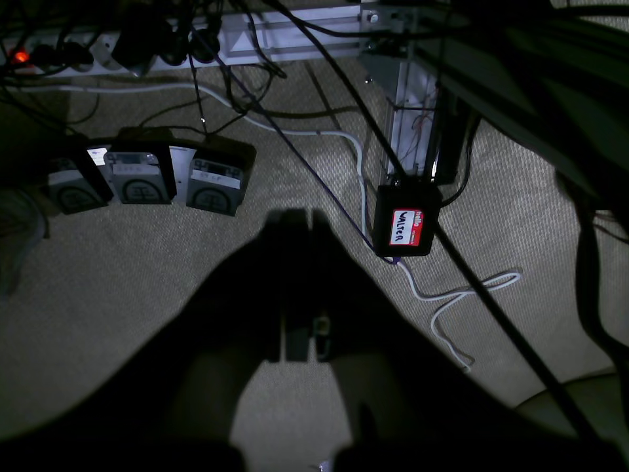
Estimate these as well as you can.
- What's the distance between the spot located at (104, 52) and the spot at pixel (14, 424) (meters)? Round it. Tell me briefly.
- Roughly 1.28 meters.
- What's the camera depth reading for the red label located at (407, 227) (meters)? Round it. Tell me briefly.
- Estimated at 0.61 meters.
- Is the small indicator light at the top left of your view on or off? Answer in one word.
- On
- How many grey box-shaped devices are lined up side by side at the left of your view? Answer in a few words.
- Three devices
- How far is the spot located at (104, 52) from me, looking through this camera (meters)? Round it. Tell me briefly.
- I'd say 0.43 meters.
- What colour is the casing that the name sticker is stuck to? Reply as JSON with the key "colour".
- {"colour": "black"}
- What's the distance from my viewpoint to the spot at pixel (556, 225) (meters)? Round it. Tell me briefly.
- Its depth is about 0.74 meters.
